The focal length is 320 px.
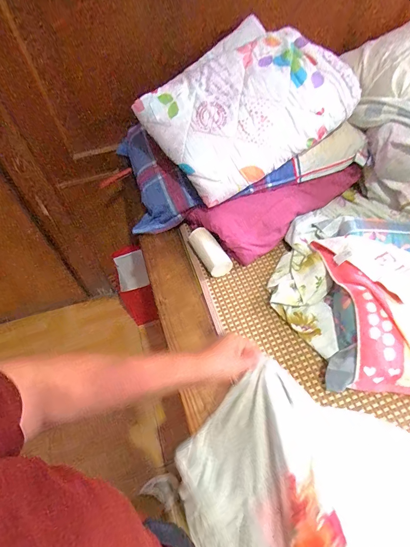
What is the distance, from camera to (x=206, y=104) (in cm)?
73.3

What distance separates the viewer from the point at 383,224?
71.7 centimetres

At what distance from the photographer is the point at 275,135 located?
73.1cm

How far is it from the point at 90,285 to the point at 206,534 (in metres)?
1.054

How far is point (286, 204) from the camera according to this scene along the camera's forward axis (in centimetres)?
78.9

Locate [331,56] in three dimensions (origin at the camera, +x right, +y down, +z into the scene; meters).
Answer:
(0.300, -0.512, 0.755)

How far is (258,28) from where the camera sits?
85.3cm

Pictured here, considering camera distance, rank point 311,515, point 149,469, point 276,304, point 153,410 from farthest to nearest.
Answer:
point 153,410 → point 149,469 → point 276,304 → point 311,515

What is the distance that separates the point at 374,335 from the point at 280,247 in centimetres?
32.2

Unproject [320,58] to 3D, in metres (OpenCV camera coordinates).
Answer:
(0.269, -0.500, 0.745)

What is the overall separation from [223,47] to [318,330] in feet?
2.434

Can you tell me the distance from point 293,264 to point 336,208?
9.08 inches

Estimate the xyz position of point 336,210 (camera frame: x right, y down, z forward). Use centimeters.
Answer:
(34.5, -16.5, 84.0)

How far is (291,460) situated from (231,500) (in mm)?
133

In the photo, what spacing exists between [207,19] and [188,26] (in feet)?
0.326

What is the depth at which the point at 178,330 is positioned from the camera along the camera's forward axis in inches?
27.96

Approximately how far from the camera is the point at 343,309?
2.076ft

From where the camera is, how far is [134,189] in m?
1.093

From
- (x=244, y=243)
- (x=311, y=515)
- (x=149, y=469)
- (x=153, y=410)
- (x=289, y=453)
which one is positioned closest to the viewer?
(x=311, y=515)

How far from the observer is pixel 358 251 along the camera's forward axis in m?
0.663

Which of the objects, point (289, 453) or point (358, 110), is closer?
point (289, 453)

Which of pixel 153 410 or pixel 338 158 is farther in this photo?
pixel 153 410

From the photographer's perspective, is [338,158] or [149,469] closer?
[338,158]
